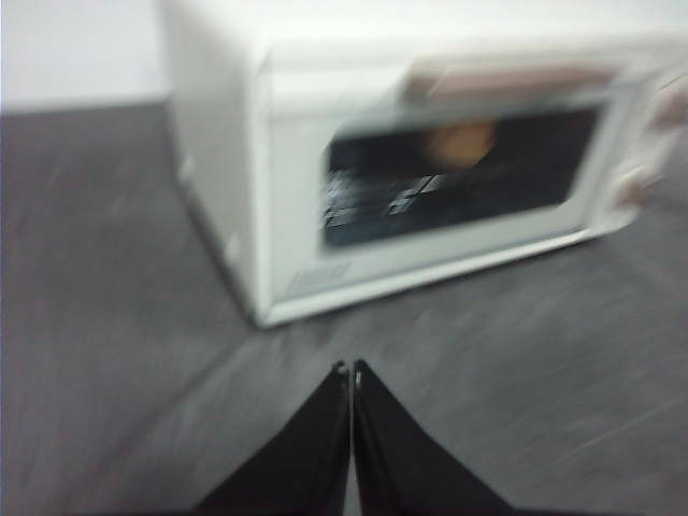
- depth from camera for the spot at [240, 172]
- 266 mm.
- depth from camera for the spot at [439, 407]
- 309 mm.
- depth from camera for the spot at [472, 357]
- 347 mm.
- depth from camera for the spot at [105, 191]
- 468 mm.
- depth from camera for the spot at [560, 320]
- 390 mm.
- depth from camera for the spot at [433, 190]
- 316 mm.
